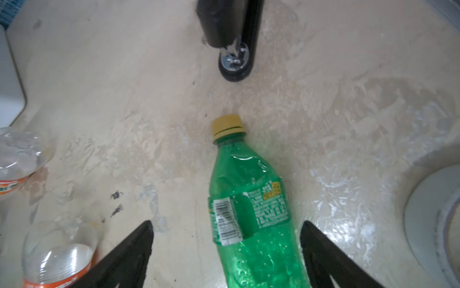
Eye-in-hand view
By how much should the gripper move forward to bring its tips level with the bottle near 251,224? 2.5cm
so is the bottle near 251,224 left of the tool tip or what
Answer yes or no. no
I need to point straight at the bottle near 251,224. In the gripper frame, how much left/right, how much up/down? right 2.0cm and down 2.4cm
